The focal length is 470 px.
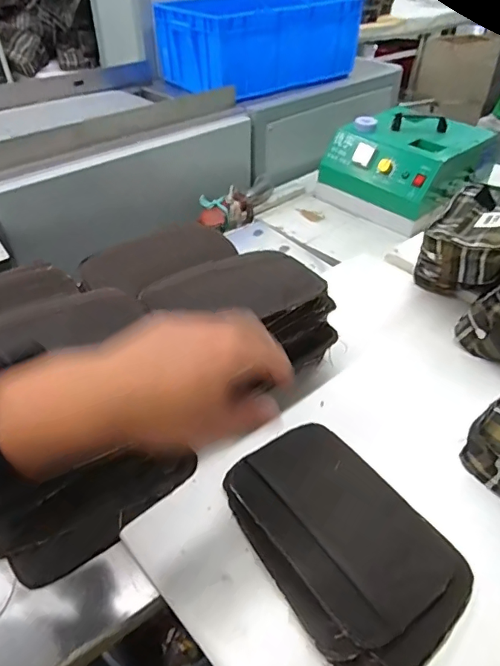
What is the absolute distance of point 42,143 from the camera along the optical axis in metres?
0.947

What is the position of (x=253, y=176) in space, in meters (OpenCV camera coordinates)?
(0.009, -0.420, 1.265)

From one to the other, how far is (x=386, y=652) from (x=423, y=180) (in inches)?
38.24

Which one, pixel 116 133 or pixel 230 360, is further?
pixel 116 133

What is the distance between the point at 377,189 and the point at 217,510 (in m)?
0.936

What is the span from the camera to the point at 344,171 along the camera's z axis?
1220 mm

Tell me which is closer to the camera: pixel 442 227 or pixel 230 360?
pixel 230 360

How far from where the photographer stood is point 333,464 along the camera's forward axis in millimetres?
486

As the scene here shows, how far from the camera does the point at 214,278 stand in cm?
54.0

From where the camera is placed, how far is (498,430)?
486 mm

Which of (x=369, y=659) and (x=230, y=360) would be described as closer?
(x=230, y=360)

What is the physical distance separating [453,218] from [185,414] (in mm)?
596

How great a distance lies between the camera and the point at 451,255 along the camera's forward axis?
0.666 metres

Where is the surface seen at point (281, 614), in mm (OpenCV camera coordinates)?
(26, 239, 406)

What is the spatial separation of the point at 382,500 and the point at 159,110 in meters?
0.948

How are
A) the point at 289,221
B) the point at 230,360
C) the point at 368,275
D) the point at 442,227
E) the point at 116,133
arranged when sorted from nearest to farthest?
the point at 230,360, the point at 442,227, the point at 368,275, the point at 116,133, the point at 289,221

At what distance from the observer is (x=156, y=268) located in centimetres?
63.9

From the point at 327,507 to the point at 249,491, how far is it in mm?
80

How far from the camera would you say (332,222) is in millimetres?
1217

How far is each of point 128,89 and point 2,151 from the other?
2.108 feet

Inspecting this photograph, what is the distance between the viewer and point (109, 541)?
1.490 ft

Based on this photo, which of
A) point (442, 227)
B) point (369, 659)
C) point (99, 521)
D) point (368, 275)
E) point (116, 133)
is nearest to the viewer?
point (369, 659)

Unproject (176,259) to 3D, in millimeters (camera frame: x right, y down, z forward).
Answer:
(-101, -100, 648)
